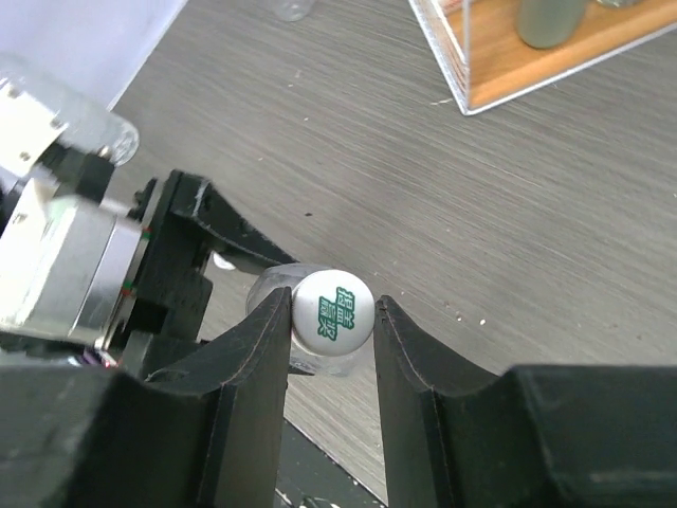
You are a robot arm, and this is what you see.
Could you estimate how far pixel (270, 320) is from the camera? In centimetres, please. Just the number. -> 11.5
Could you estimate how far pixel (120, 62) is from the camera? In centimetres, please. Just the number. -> 61.9
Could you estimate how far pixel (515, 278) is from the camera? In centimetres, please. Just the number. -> 38.8
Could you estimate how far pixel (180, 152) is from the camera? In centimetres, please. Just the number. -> 54.1
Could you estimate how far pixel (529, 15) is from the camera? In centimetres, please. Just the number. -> 38.9
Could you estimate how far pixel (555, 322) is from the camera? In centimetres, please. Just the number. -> 37.0
